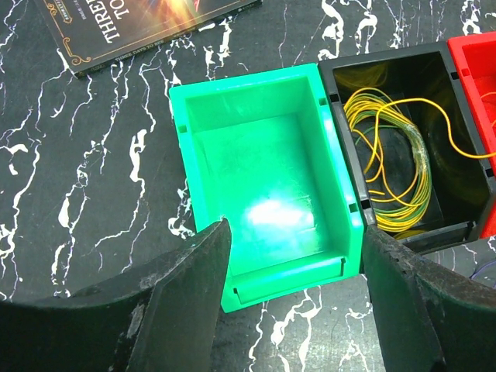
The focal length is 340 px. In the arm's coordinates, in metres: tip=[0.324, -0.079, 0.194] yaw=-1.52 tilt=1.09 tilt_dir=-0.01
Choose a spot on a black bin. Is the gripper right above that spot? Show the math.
Black bin: at (411, 73)
Where the gripper would land: (273, 245)
Gap right in the image: about 0.126 m
Gap up in the image: about 0.163 m
Image right, in the arm's axes = (cos(yaw), sin(yaw)) = (cos(-1.52), sin(-1.52)) = (0.051, -0.999)
Image up, in the arm's axes = (-sin(yaw), cos(yaw)) = (0.999, 0.051)
Move = gap right * image right + gap up * image up = 0.126 * (0.051, -0.999) + 0.163 * (0.999, 0.051) = (0.169, -0.118) m
Goal = tip + move = (0.324, -0.079) + (0.169, -0.118) = (0.493, -0.197) m
Length of the move = sqrt(0.169^2 + (-0.118)^2) = 0.206 m
Lined up (within 0.02 m)? 0.206 >= 0.02, so no
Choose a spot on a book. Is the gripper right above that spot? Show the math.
Book: at (105, 30)
Where the gripper would land: (273, 245)
Gap right in the image: about -0.174 m
Gap up in the image: about 0.212 m
Image right, in the arm's axes = (cos(yaw), sin(yaw)) = (cos(-1.52), sin(-1.52)) = (0.051, -0.999)
Image up, in the arm's axes = (-sin(yaw), cos(yaw)) = (0.999, 0.051)
Move = gap right * image right + gap up * image up = -0.174 * (0.051, -0.999) + 0.212 * (0.999, 0.051) = (0.203, 0.185) m
Goal = tip + move = (0.324, -0.079) + (0.203, 0.185) = (0.527, 0.106) m
Length of the move = sqrt(0.203^2 + 0.185^2) = 0.275 m
Lined up (within 0.02 m)? 0.275 >= 0.02, so no
